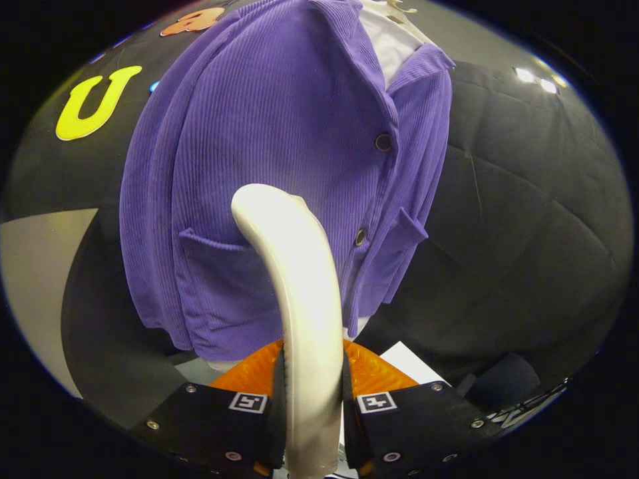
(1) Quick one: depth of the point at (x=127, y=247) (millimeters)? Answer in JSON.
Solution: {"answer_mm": 151}
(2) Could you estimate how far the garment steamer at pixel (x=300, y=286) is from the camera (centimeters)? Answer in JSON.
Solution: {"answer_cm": 11}
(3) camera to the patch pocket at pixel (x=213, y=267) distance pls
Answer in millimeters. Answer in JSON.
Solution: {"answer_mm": 177}
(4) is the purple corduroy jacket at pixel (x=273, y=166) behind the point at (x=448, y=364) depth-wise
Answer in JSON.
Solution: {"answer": false}
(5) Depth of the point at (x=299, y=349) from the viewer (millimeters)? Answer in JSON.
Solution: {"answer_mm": 101}
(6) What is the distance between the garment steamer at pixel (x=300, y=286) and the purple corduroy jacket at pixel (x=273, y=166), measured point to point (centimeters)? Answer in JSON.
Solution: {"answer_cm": 12}
